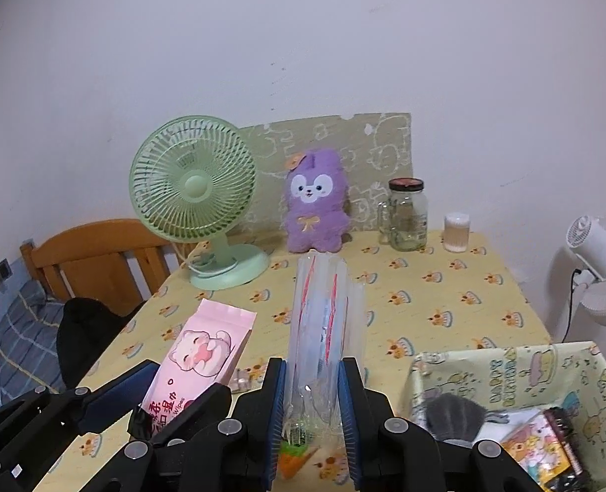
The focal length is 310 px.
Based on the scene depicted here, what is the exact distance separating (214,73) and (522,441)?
2.716ft

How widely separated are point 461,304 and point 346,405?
40.4 cm

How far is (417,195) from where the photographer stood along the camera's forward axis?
1.851 feet

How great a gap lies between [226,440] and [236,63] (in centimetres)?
73.7

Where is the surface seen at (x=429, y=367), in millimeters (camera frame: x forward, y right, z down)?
(216, 102, 95)

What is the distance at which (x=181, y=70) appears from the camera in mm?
628

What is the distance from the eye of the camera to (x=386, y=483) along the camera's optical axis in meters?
0.06

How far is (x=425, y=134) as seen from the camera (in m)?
0.61

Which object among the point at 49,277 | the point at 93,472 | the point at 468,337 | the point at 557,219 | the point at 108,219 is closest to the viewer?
the point at 93,472

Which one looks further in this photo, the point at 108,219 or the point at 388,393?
the point at 108,219

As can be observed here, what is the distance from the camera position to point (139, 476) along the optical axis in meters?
0.05

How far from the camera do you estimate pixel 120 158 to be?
0.74 m

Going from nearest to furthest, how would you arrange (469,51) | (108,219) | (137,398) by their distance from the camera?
(137,398) < (469,51) < (108,219)

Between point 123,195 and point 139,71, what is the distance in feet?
1.20

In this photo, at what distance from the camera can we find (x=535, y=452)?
143 millimetres

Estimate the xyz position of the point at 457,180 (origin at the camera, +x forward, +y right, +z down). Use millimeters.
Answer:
(639, 354, -164)

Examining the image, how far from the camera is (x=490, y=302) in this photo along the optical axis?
0.41 m

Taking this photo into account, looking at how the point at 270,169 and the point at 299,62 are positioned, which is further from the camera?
the point at 270,169

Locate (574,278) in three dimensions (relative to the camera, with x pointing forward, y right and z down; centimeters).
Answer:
(51.7, 65.1, 4.7)

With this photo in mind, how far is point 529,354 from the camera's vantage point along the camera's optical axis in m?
0.20

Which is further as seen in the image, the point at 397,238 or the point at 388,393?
the point at 397,238

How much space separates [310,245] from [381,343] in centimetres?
31.1

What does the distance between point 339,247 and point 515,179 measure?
472 millimetres
